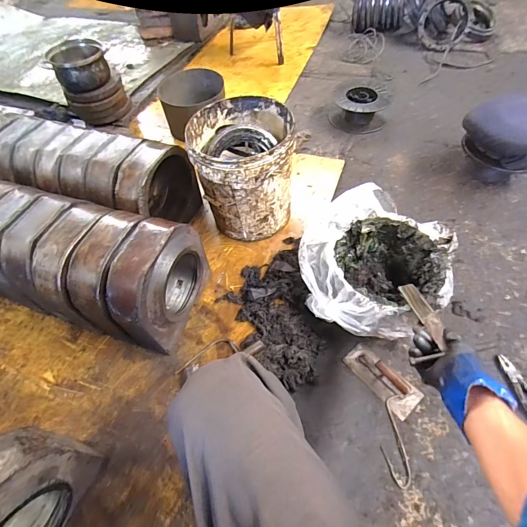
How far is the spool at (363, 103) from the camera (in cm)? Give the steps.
Endpoints: (333, 99), (392, 99)
Physical size ≈ 26.8 cm
Size in pixels = 392 - 333 = 59 px
Focal length ≈ 330 px
Depth = focal length · physical size / size in pixels = 330 · 26.8 / 59 = 149.9 cm
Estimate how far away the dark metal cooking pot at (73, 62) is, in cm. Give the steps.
Endpoints: (67, 40), (93, 91)
Physical size ≈ 25.5 cm
Size in pixels = √((93 - 67)² + (91 - 40)²) = 57 px
Depth = focal length · physical size / size in pixels = 330 · 25.5 / 57 = 147.6 cm
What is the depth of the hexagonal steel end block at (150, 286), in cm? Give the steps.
Endpoints: (191, 226), (132, 341)
Physical size ≈ 34.1 cm
Size in pixels = √((191 - 132)² + (341 - 226)²) = 129 px
Depth = focal length · physical size / size in pixels = 330 · 34.1 / 129 = 87.2 cm
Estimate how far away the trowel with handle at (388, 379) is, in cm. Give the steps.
Endpoints: (350, 351), (414, 409)
Physical size ≈ 21.8 cm
Size in pixels = √((414 - 350)² + (409 - 351)²) = 86 px
Depth = focal length · physical size / size in pixels = 330 · 21.8 / 86 = 83.7 cm
